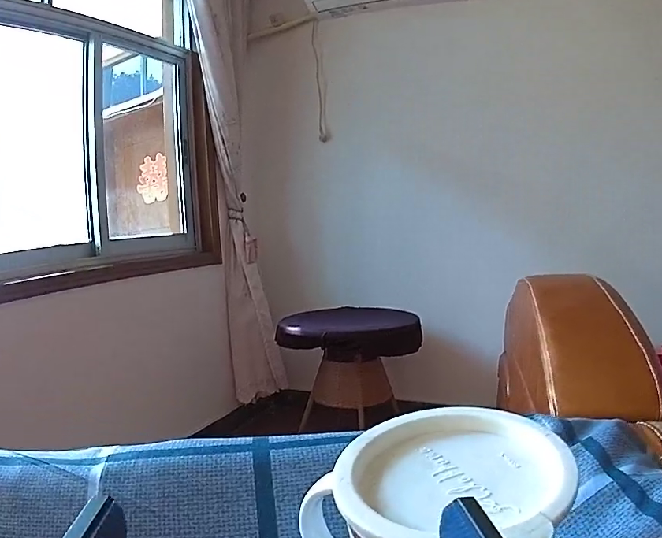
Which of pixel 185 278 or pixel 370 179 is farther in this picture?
pixel 370 179

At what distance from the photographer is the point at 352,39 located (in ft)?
7.644

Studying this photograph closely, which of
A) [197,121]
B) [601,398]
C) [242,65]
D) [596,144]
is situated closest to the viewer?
[601,398]

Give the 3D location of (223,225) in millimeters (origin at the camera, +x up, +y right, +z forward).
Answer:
(219, -514, 2314)

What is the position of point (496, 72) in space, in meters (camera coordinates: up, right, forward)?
(0.971, 0.795, 2.100)

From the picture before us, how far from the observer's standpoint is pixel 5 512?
0.222 meters

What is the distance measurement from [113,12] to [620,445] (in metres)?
2.347

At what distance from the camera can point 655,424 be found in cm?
75.5

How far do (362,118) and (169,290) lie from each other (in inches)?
49.18

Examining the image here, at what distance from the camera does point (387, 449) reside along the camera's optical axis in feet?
0.662

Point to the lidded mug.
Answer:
[457,490]

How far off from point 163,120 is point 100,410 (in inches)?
53.64

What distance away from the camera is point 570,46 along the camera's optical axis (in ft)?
6.404

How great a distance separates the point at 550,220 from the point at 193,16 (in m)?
1.882

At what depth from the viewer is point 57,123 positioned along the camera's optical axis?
5.106ft

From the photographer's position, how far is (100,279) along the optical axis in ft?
5.285

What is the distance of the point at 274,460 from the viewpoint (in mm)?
268
